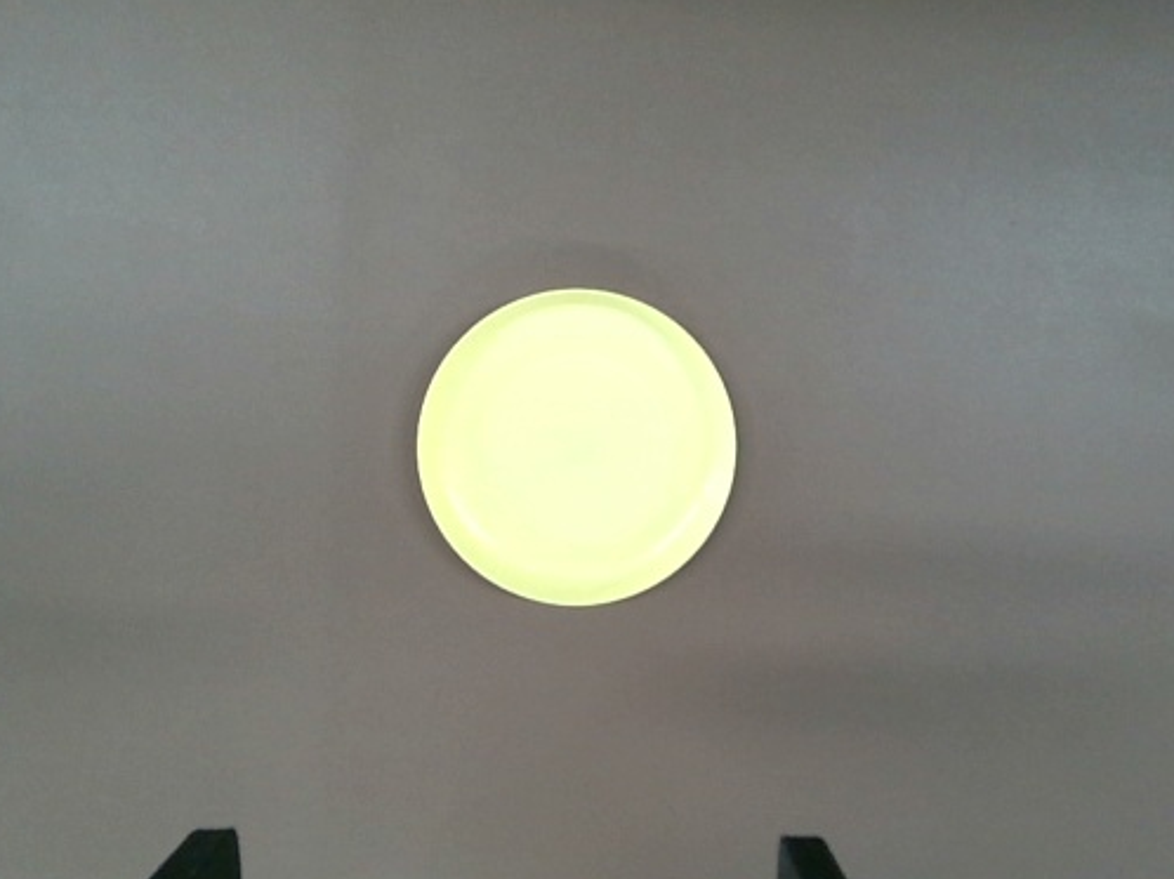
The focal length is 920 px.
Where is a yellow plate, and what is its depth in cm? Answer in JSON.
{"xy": [578, 446], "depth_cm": 54.3}
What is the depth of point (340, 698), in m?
0.573
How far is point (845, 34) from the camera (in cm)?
50.5
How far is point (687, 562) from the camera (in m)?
0.561
